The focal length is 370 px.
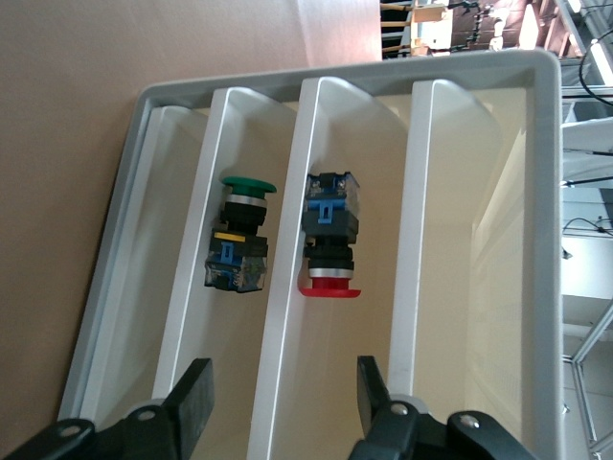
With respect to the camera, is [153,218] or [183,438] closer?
[183,438]

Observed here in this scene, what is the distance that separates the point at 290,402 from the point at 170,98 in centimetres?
22.9

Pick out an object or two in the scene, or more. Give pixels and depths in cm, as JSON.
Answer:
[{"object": "green-capped button", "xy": [240, 235], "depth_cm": 24.4}, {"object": "red-capped button", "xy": [329, 235], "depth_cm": 22.2}]

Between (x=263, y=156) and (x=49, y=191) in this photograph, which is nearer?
(x=49, y=191)

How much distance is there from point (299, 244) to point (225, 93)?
11.9 centimetres

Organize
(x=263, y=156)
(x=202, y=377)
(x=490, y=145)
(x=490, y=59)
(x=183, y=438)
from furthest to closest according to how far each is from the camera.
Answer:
(x=263, y=156), (x=490, y=145), (x=490, y=59), (x=202, y=377), (x=183, y=438)

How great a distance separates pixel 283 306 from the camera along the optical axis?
20.4 cm

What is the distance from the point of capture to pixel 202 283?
241 mm

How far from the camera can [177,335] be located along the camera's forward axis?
0.22 metres

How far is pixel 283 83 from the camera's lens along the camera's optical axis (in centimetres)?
24.4

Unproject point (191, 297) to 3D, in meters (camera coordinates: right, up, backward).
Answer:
(-0.074, -0.040, -0.232)

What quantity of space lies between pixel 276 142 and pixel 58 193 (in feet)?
0.51

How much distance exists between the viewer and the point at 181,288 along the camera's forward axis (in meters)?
0.23

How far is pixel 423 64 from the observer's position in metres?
0.21

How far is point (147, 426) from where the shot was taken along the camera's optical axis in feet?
0.35

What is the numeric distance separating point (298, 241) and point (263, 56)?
37.0 cm

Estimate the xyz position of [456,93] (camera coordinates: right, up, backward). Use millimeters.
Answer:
(86, 82, -216)

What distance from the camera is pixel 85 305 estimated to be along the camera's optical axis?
263 mm
